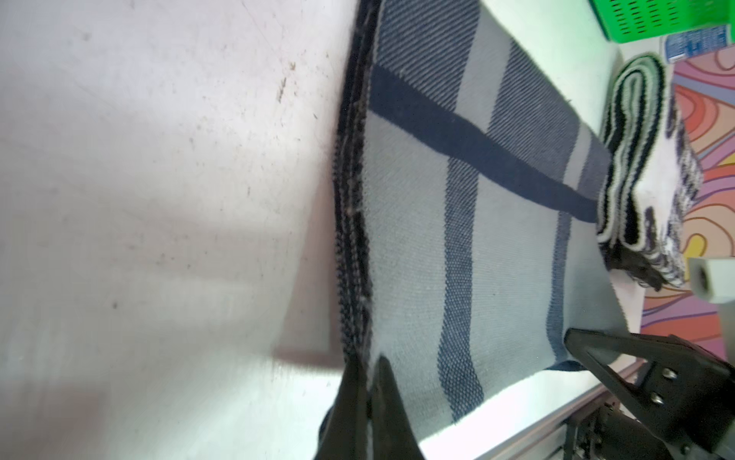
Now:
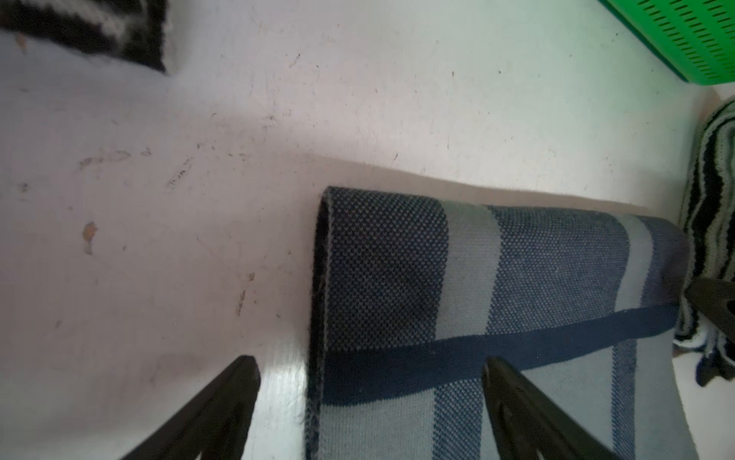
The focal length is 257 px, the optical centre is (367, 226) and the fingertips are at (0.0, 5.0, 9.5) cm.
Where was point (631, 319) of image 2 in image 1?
[571, 197]
